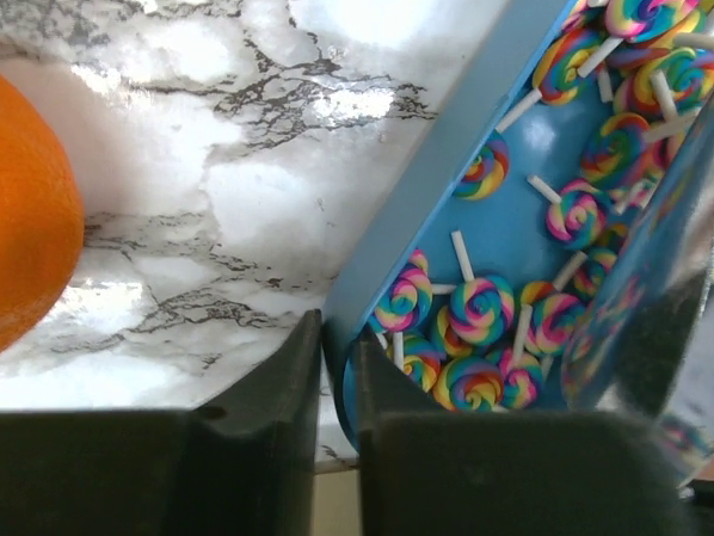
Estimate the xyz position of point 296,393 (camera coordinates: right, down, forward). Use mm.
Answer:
(-11, 24, 89)

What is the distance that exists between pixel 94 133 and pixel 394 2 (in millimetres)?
96

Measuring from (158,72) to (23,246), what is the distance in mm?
67

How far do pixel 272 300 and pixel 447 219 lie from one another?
0.066 meters

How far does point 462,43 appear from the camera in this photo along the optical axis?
5.96 inches

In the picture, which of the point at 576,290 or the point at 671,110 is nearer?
the point at 671,110

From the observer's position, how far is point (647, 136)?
0.154 meters

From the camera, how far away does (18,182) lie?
0.088 m

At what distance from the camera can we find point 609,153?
16.0 centimetres

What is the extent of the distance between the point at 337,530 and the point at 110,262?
0.383 feet

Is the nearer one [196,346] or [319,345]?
[319,345]

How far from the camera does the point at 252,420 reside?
0.074 m

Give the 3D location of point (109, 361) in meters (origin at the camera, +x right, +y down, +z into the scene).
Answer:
(-0.082, 0.031, 0.154)

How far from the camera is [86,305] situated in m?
0.147

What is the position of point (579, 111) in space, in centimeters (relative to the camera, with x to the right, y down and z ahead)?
(7.7, -5.4, 16.1)

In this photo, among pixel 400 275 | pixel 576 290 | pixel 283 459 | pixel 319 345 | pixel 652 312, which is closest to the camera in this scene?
pixel 283 459

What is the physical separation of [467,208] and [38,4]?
13.6 cm

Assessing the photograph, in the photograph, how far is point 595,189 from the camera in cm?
16.8

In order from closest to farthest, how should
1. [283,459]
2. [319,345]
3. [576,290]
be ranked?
1. [283,459]
2. [319,345]
3. [576,290]

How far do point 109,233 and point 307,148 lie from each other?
0.066 m

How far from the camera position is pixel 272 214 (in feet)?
0.502

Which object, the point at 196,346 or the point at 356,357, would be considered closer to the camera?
the point at 356,357

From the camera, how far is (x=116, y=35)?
0.127 metres
